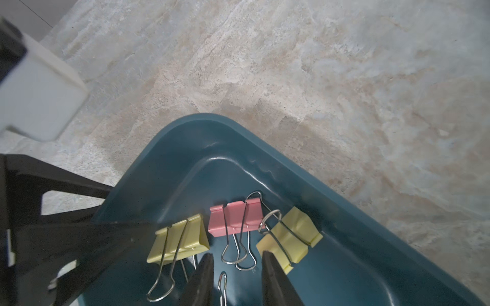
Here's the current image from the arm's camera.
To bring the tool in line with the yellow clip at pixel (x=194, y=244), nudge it left.
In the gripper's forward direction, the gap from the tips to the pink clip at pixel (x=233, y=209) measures 0.065 metres.
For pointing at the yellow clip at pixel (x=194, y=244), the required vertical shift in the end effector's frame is down.
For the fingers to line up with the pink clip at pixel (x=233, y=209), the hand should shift 0.005 metres left.
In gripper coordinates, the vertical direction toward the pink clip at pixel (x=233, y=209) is down.
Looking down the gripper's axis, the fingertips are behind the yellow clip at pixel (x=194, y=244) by 0.041 metres.
